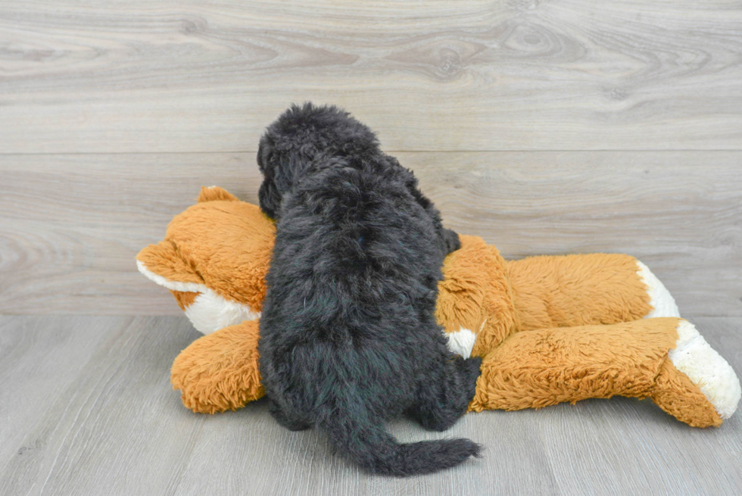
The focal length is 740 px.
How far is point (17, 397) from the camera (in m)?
0.735
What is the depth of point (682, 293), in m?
0.850
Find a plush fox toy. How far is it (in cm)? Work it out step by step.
Position in the image: (473, 310)
Edges: (141, 269), (727, 364)
Apparent span = √((727 − 141)² + (364 − 269)²) = 594 px
Physical span ≈ 56.2 cm
Depth = focal length × physical span ÷ apparent span = 740 × 56.2 ÷ 594 = 70.0 cm
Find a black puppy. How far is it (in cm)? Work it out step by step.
Position in the image: (357, 294)
Edges: (309, 104), (397, 473)
Apparent span = √((397 − 309)² + (473 − 104)²) = 379 px
Physical span ≈ 32.1 cm
Depth = focal length × physical span ÷ apparent span = 740 × 32.1 ÷ 379 = 62.7 cm
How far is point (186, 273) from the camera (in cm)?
71.3
